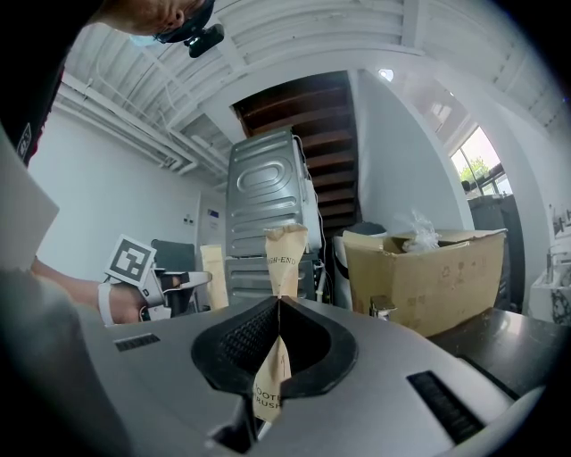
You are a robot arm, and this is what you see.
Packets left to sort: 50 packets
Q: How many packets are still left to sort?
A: There are 50 packets left to sort.
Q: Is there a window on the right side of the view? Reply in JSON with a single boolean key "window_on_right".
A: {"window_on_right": true}
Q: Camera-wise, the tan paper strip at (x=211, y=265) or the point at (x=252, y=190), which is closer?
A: the tan paper strip at (x=211, y=265)
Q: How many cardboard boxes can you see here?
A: I can see one cardboard box.
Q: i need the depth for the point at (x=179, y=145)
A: approximately 1318 mm
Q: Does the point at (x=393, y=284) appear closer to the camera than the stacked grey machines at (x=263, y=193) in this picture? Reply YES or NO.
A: YES
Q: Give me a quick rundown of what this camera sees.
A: A black gripper is holding a brown paper packet over a grey surface in a white-walled room with exposed ceiling beams and pipes. Behind it are stacked grey machines, the underside of some wooden stairs, and a cardboard box on the right. On the left, someone's arm is next to a device with a black-and-white square marker.
